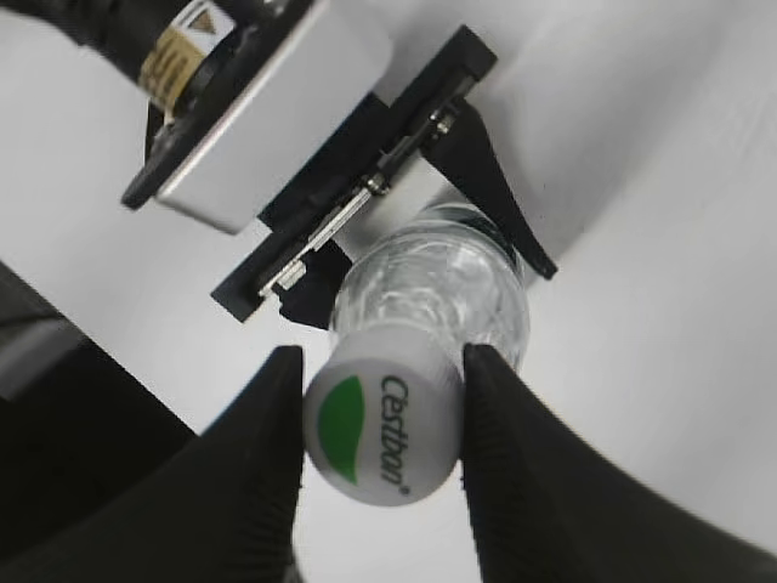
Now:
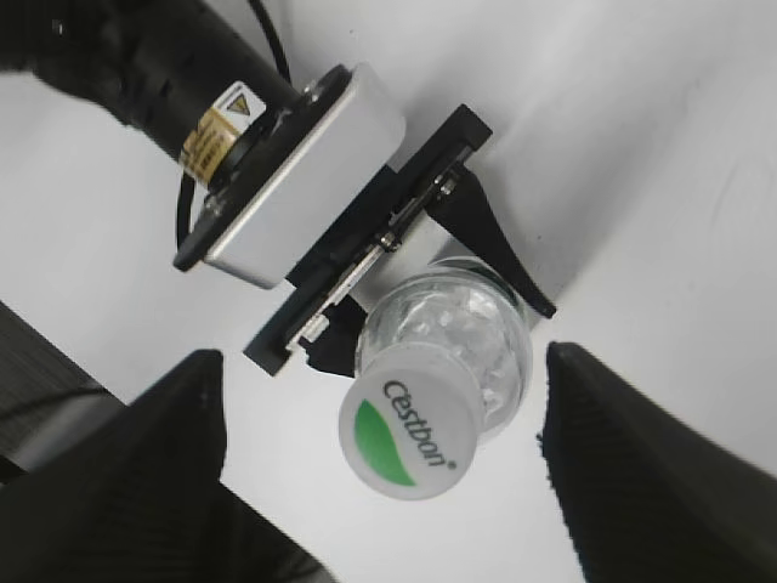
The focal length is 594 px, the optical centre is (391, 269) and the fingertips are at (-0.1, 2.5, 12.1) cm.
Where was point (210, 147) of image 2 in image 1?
[172, 70]
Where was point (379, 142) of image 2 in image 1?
[360, 65]
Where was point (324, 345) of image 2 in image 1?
[300, 294]
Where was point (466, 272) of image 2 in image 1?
[461, 227]
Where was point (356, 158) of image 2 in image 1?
[335, 85]
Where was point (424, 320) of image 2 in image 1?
[409, 285]
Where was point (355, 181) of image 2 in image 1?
[334, 113]
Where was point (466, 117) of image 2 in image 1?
[468, 40]
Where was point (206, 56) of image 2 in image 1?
out of view
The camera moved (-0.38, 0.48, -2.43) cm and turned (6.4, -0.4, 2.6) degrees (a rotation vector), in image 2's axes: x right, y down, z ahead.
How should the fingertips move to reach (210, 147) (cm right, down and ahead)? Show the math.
In image 1: (172, 70)
Lens distortion: small
Without the rotation = (172, 70) rotated by (-6.4, 0.4, -2.6) degrees = (176, 151)
Disparity in x = 176 − 210 = -34 px
Pixels from centre = 176 − 391 = -215 px
Depth = (focal length × move right − pixels from centre × move ahead) / disparity = (594 × (-0.38) − (-215) × (-2.43)) / (-34) = (-225.72 − 522.45) / (-34) = -748.17 / (-34) = 22.0 cm
Right of the camera = (x − centre x) × depth / focal length = (210 − 391) × 22.0 / 594 = -6.7 cm
Down from the camera = (y − centre y) × depth / focal length = (147 − 269) × 22.0 / 594 = -4.5 cm
From the fingertips = (right, down, depth) − fingertips = (-6.7, -4.5, 22.0) − (-0.1, 2.5, 12.1) = (-6.6, -7.0, 9.9) cm
If I closed now, would that point be between the fingertips? no
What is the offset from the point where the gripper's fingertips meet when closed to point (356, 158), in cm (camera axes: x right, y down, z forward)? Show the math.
In image 1: (335, 85)
Lens distortion: small
Without the rotation = (335, 85) rotated by (-6.4, 0.4, -2.6) degrees = (334, 158)
Disparity in x = 334 − 356 = -22 px
Pixels from centre = 334 − 391 = -57 px
Depth = (focal length × move right − pixels from centre × move ahead) / disparity = (594 × (-0.38) − (-57) × (-2.43)) / (-22) = (-225.72 − 138.51) / (-22) = -364.23 / (-22) = 16.6 cm
Right of the camera = (x − centre x) × depth / focal length = (356 − 391) × 16.6 / 594 = -1.0 cm
Down from the camera = (y − centre y) × depth / focal length = (158 − 269) × 16.6 / 594 = -3.1 cm
From the fingertips = (right, down, depth) − fingertips = (-1.0, -3.1, 16.6) − (-0.1, 2.5, 12.1) = (-0.9, -5.6, 4.5) cm
If I closed now, would that point be between the fingertips? no
